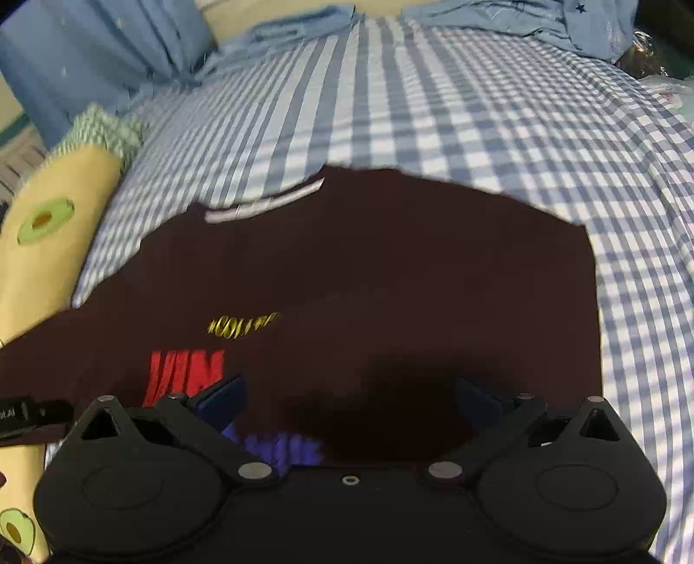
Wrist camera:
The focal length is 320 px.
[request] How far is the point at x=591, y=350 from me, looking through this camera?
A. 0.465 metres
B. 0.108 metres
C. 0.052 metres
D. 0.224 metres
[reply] D
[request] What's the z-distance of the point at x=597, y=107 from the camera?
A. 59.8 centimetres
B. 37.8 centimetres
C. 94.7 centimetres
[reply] B
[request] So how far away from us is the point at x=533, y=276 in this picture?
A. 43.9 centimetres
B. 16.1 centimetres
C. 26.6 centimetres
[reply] C
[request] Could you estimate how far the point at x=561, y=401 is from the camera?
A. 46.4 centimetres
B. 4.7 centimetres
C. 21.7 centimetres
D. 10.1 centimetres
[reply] C
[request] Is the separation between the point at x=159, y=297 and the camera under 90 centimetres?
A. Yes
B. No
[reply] A
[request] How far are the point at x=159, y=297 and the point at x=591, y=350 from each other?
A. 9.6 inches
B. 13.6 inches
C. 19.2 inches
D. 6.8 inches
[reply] C
